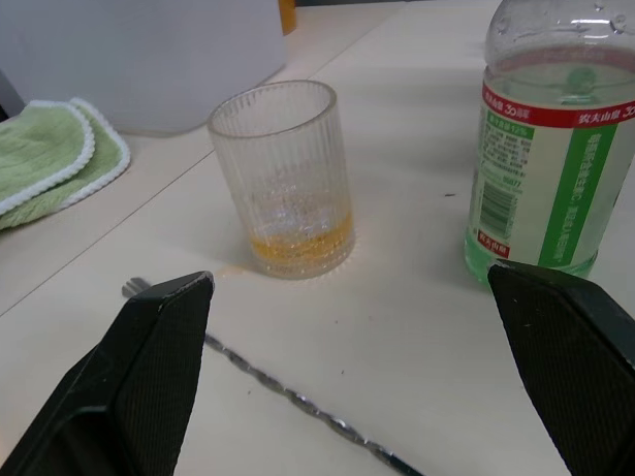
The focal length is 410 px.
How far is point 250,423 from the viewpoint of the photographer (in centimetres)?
17.9

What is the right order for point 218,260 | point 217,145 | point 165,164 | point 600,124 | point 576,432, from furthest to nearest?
1. point 165,164
2. point 218,260
3. point 217,145
4. point 600,124
5. point 576,432

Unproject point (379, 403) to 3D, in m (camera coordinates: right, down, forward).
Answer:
(0.027, 0.072, 0.176)

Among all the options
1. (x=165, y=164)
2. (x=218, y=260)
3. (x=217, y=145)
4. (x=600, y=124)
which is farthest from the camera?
(x=165, y=164)

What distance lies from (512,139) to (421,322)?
9.5 cm

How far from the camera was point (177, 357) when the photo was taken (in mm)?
75

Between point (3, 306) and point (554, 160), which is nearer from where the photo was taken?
point (554, 160)

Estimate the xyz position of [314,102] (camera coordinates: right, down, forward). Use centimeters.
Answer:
(-0.2, -7.4, 22.5)

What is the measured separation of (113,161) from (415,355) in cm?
34.1

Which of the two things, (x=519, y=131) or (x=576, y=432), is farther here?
(x=519, y=131)

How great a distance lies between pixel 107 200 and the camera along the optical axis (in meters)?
0.354

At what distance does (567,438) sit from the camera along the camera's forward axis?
0.234ft

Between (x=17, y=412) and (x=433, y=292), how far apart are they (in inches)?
8.82

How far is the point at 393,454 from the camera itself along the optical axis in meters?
0.159

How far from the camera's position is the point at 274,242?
224mm

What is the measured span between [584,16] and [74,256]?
32.9 cm

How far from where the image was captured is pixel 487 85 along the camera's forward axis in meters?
0.164

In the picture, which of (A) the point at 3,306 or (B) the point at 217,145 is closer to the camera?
(B) the point at 217,145

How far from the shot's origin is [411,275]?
23.0 cm

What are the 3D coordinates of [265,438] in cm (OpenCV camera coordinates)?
(-2.2, 8.5, 17.2)

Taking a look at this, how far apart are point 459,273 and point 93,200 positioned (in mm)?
312

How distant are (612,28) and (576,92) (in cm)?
2.2

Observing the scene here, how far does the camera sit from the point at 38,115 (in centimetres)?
38.8
